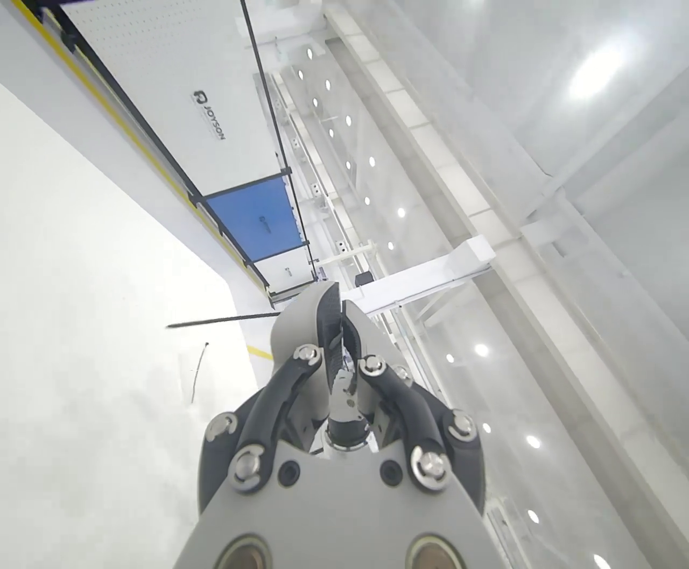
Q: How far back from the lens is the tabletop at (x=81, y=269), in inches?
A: 10.8 in.
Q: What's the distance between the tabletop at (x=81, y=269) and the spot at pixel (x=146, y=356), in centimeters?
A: 13.4 cm.
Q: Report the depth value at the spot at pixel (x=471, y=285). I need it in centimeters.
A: 347.3 cm.
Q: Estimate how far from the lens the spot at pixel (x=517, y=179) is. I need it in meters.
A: 2.879 m.
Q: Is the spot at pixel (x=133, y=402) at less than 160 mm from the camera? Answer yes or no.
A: No.
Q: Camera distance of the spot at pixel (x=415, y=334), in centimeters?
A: 462.6 cm.
